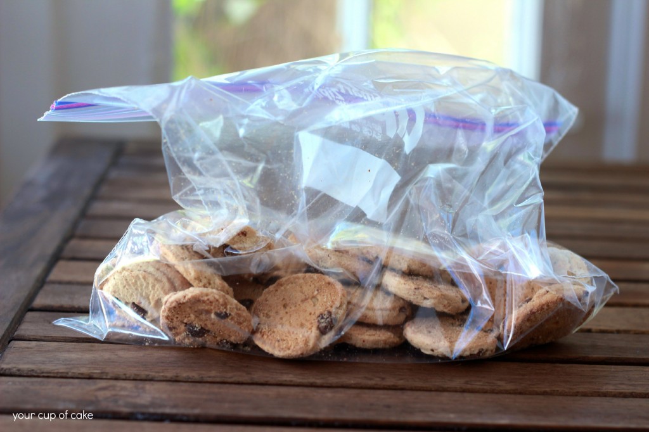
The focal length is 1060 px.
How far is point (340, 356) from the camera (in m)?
0.511
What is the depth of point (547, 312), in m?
0.516
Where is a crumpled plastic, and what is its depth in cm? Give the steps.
Location: (360, 201)
Endpoints: (45, 116), (613, 284)
Span in the image = sqrt((613 - 45)^2 + (284 - 116)^2) = 592 px
Physical span: about 30.3 cm
Distance from the camera = focal length * physical span / span in the image = 1060 * 30.3 / 592 = 54.3 cm
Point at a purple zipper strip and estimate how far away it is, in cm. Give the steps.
Location: (346, 97)
Endpoints: (57, 101), (560, 124)
Span in the image = sqrt((560 - 57)^2 + (124 - 101)^2) = 504 px
Physical span: about 26.5 cm
Distance from the camera = focal length * physical span / span in the image = 1060 * 26.5 / 504 = 55.7 cm
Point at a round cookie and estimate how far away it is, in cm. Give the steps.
Location: (399, 260)
Endpoints: (345, 249), (439, 270)
Span in the image = sqrt((439 - 345)^2 + (270 - 249)^2) = 96 px
Physical span: about 4.8 cm
Distance from the camera = focal length * physical span / span in the image = 1060 * 4.8 / 96 = 53.0 cm
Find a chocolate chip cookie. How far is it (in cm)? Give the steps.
Location: (298, 315)
Endpoints: (255, 342), (343, 288)
Span in the image = sqrt((343 - 255)^2 + (342 - 288)^2) = 103 px
Physical span: about 5.0 cm
Distance from the camera = focal length * physical span / span in the image = 1060 * 5.0 / 103 = 51.5 cm
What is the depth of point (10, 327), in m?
0.530
